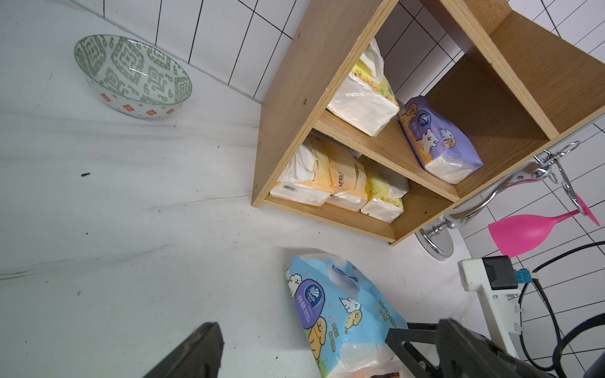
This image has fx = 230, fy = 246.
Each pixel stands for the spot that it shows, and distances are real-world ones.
Operator: Please give distance of point 156,180 from point 530,44. Reply in plain English.
Robot: I get 59 centimeters.
Operator: Please give distance of point 580,276 from point 194,57. Reply in plain English.
Robot: I get 102 centimeters.
Operator: Please give distance of point 95,286 from point 424,155. Reply in plain English.
Robot: I get 43 centimeters.
Operator: Report the depth value at point 424,155. Reply in plain English.
Robot: Close to 36 centimeters.
Operator: How much distance separates the camera from point 156,180? Reply in plain English.
Robot: It's 31 centimeters away.
Operator: For point 194,57 and point 95,286, whose distance to the camera is larger? Reply in plain English.
Robot: Looks like point 194,57.
Operator: Is the distance from the camera to point 204,152 smaller than the distance from the camera to point 580,276? Yes or no?
Robot: yes
